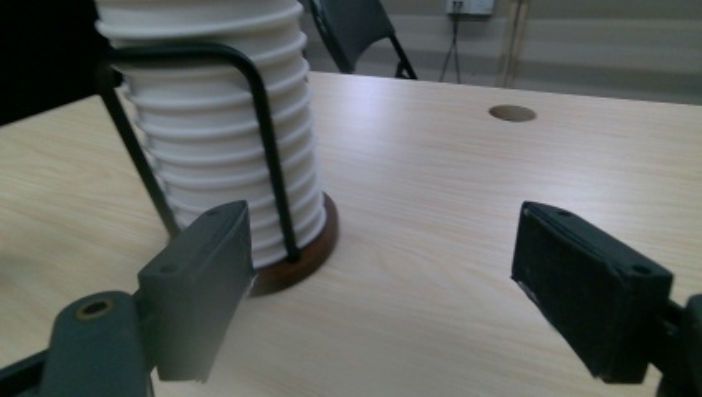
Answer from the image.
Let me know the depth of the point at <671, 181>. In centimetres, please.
Approximately 26.9 cm.
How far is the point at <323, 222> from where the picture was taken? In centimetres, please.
About 22.1 cm.
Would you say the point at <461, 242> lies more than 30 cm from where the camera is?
No.
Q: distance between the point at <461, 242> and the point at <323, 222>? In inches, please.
Looks like 3.4 in.
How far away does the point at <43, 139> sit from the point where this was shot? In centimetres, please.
I'd say 38.6 cm.
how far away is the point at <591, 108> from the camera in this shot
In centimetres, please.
Close to 39.4 cm.
